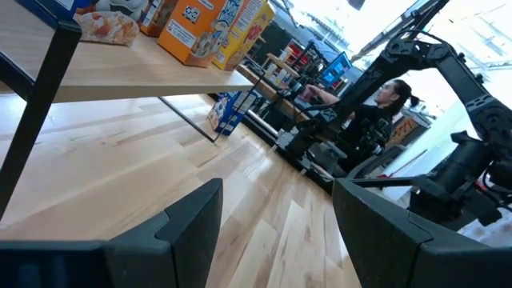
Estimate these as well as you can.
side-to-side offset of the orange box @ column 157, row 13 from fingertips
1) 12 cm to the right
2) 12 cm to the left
2
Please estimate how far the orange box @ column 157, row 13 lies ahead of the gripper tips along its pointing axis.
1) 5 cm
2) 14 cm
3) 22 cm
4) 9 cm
3
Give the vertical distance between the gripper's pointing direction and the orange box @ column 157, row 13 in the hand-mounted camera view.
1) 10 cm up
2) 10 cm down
1
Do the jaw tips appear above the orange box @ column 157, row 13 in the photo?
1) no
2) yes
1
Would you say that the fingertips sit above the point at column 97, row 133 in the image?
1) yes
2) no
2
